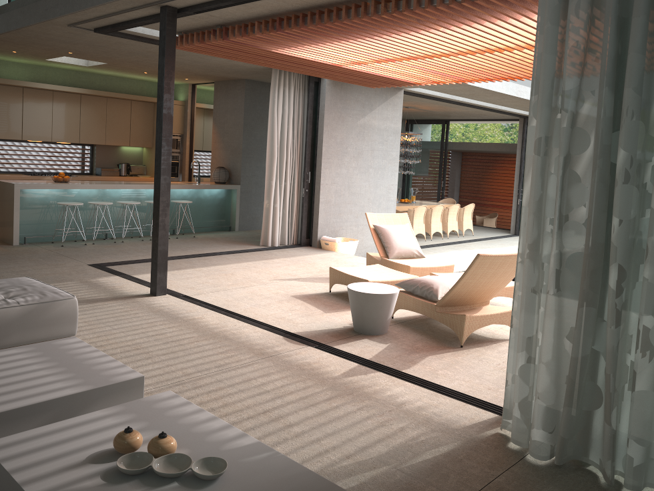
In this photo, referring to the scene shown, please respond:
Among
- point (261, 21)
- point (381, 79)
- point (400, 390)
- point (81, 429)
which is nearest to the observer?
point (81, 429)

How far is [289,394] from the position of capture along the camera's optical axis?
387cm

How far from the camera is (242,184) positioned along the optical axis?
11.5 m

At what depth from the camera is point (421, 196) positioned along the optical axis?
63.4ft

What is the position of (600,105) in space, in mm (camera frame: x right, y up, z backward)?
(1348, 685, -2856)

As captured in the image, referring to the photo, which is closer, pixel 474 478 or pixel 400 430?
pixel 474 478

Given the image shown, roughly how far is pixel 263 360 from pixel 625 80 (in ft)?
9.92

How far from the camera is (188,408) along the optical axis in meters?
2.99

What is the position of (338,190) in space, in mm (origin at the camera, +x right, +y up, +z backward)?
(206, 976, -10327)

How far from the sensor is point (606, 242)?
3.03 m

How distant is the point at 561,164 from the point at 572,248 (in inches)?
18.0

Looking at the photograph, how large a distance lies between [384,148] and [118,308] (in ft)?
22.1

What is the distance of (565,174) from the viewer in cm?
305

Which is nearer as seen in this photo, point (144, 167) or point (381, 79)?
point (381, 79)

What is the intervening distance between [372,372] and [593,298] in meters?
1.81

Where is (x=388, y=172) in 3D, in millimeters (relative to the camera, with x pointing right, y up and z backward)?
(1176, 1415, -11281)

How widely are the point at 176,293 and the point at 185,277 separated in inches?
36.6

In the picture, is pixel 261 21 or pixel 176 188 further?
pixel 176 188

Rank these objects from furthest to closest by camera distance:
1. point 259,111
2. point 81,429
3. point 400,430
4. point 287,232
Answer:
point 259,111 > point 287,232 > point 400,430 > point 81,429

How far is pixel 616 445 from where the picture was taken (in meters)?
2.97

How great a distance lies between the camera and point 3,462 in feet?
7.92

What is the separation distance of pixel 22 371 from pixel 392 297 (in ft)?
9.73

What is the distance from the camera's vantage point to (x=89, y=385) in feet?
10.5
